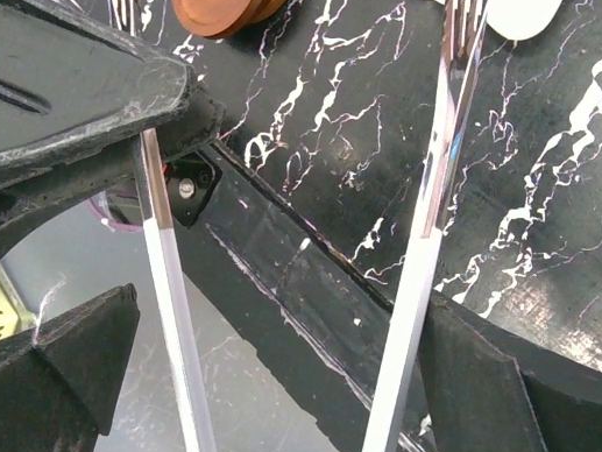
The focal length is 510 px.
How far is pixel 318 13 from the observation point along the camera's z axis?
0.413m

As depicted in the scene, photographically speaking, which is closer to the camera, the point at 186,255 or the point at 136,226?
the point at 186,255

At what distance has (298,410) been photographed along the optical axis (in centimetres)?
42.8

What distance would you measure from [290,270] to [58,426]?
33.9cm

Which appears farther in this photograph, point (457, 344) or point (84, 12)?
point (84, 12)

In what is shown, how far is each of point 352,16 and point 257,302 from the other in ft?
0.820

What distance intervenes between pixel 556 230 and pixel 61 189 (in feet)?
0.936

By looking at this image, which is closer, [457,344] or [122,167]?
[457,344]

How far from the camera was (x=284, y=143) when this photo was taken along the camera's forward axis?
0.434 metres

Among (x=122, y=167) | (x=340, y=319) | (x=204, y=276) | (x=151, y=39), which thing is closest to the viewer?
(x=122, y=167)

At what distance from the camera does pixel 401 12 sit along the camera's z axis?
1.220 ft

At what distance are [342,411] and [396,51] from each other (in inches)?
11.08

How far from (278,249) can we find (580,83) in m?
0.255

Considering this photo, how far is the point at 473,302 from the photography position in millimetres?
345

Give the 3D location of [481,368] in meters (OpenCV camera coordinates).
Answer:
(0.034, 0.027, 0.095)

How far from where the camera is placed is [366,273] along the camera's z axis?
0.390 metres

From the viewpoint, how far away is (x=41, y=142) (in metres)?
0.115

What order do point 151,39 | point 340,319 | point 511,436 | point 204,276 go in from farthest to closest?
point 151,39 > point 204,276 > point 340,319 > point 511,436

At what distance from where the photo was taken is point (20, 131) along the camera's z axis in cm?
11.8

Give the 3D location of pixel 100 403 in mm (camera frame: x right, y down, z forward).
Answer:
(-48, 43, 119)

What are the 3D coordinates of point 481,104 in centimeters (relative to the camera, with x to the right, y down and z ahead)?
(12.1, -8.1, 34.0)

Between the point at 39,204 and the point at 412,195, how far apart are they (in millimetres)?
272

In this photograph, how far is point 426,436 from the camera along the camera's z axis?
0.366m
